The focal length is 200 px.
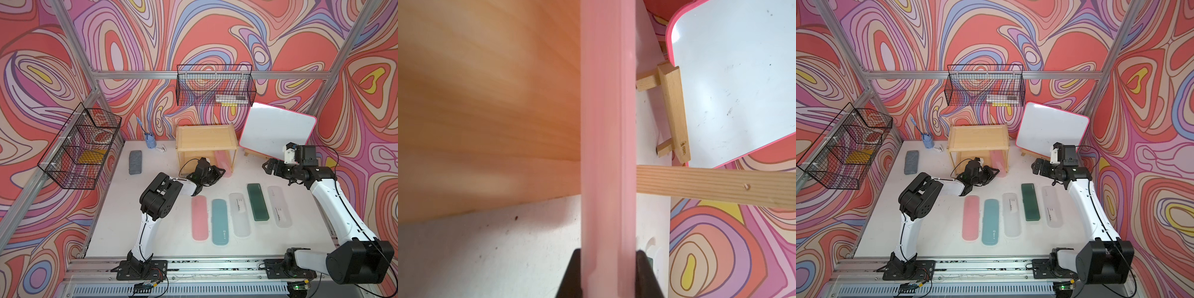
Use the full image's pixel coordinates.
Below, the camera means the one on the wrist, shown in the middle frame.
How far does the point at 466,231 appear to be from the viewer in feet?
0.304

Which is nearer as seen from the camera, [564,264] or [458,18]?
[458,18]

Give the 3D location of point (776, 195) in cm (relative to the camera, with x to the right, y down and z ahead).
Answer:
(10.8, 2.6, 10.9)

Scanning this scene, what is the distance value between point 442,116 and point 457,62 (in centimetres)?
1.9

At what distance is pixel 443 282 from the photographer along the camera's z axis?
86 mm

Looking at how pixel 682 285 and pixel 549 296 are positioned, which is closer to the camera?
pixel 549 296

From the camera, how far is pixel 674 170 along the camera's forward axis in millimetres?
138

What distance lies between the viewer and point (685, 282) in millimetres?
534

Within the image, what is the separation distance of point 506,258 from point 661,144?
1.063 ft

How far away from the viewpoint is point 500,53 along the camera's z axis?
9.2cm

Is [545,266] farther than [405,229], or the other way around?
[545,266]

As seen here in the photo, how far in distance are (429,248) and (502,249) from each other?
33 millimetres

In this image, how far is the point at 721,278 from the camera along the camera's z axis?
1.609 ft

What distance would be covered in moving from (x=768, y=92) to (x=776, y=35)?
0.320 ft

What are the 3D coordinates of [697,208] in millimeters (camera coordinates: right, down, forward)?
(291, 160, 545)

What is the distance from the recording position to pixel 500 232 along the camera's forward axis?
10.6cm

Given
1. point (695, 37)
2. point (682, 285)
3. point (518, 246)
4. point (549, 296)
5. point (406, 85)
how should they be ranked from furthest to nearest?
1. point (682, 285)
2. point (695, 37)
3. point (549, 296)
4. point (518, 246)
5. point (406, 85)

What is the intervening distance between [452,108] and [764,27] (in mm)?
329

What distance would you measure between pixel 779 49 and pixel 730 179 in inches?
10.35

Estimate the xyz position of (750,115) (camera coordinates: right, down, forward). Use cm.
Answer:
(27.7, -5.7, 33.4)

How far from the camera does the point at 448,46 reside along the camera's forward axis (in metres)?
0.076

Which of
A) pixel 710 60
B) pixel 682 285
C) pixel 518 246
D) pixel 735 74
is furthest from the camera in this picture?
pixel 682 285

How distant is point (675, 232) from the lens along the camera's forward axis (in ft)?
1.858
